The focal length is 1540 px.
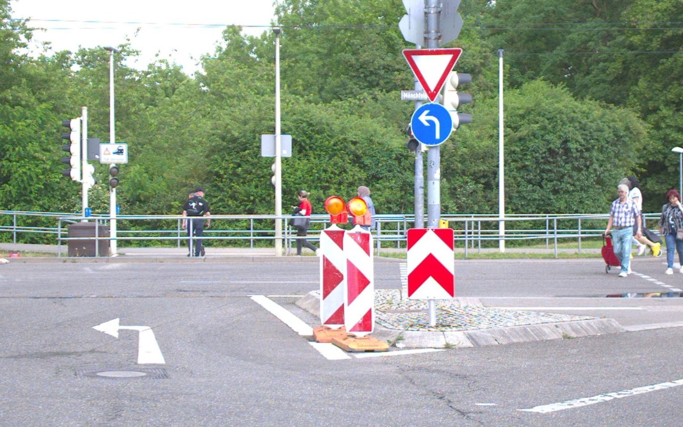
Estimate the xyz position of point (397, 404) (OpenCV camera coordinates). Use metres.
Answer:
(0.43, 1.45, 11.85)

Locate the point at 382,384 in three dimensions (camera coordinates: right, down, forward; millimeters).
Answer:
(343, 1435, 13056)

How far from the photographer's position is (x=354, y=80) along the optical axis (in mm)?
71690

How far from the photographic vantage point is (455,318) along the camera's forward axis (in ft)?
58.8

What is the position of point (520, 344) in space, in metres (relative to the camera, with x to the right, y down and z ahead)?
(1.87, 1.35, 16.13)

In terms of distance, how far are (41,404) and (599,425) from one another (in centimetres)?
409

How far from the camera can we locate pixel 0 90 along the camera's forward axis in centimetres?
5295

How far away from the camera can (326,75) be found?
71.6 m

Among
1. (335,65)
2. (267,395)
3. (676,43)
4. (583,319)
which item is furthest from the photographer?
(676,43)

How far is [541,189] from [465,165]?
3.43 metres

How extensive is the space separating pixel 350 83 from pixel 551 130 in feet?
66.5

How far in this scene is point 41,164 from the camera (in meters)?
49.5

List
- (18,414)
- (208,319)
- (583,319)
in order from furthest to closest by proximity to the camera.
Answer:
(208,319), (583,319), (18,414)

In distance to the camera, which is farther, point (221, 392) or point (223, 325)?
point (223, 325)

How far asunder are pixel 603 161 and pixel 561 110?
226 cm

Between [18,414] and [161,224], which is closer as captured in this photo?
[18,414]

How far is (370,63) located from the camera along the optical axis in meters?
71.7

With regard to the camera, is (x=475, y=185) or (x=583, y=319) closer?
(x=583, y=319)

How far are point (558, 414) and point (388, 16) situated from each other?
62899mm

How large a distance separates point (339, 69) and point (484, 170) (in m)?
26.0

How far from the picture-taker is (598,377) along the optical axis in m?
13.7

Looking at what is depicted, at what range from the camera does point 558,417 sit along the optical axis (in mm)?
11175

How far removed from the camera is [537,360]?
15925 mm
